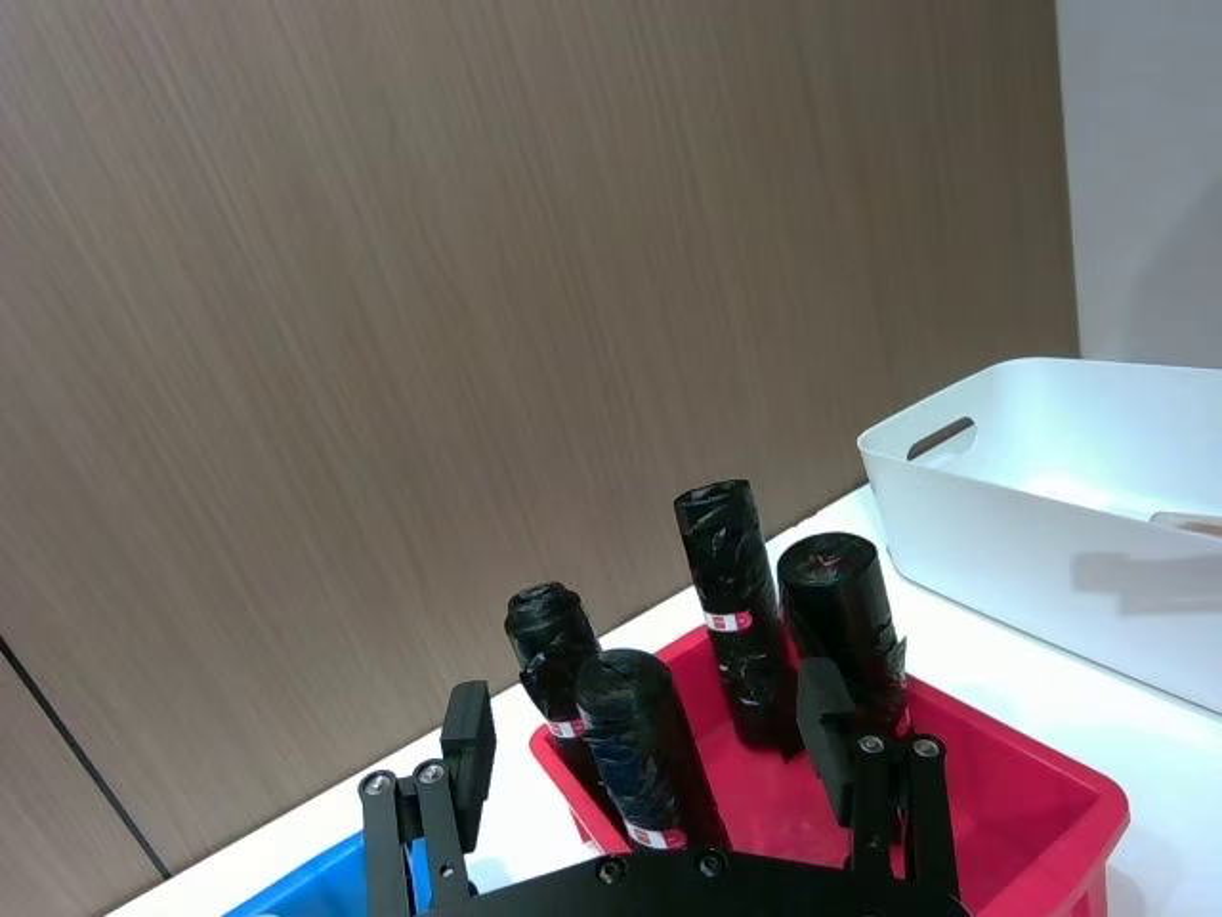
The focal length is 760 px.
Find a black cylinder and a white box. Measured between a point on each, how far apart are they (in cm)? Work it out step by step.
Black cylinder: pixel (638, 734), depth ≈ 29.4 cm
White box: pixel (1083, 568), depth ≈ 42.0 cm
Gap across the image ≈ 25.9 cm
Depth gap = 42.0 - 29.4 = 12.6 cm
Total distance = √(gap across the image² + depth gap²) = √(25.9² + 12.6²) = 28.8 cm
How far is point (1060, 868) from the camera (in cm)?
27.2
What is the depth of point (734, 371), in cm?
65.3
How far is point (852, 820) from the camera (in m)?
0.151
